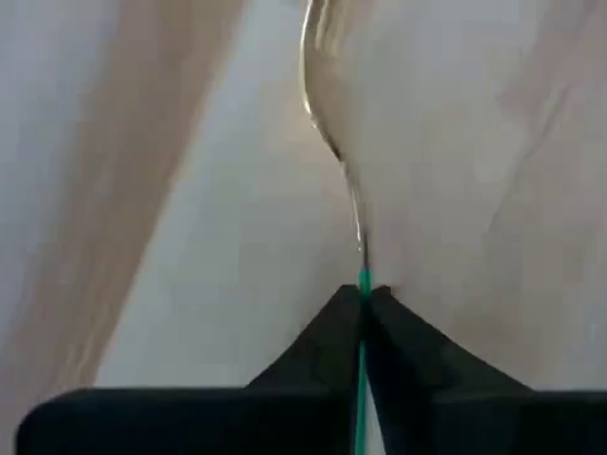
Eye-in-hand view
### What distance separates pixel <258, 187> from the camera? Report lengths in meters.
~0.115 meters.

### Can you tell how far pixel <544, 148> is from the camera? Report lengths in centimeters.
~12.7 centimeters.

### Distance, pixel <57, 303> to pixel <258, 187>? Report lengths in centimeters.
~6.1 centimeters.

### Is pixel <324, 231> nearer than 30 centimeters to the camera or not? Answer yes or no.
Yes.

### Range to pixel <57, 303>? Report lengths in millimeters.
~109 millimeters.

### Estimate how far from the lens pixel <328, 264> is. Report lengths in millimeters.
~119 millimeters.

